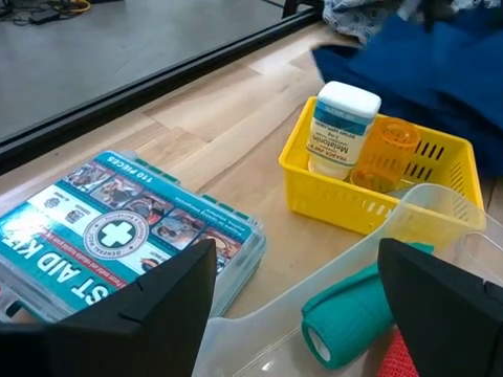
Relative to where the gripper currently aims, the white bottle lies 51 millimeters right and 29 millimeters up.
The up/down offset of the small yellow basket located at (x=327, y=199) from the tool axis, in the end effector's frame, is 40 millimeters down.
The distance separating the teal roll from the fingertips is 110 millimeters.
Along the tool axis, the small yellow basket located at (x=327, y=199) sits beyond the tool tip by 148 millimeters.
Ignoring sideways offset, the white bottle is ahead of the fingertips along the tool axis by 174 millimeters.
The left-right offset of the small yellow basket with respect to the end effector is 34 millimeters right.
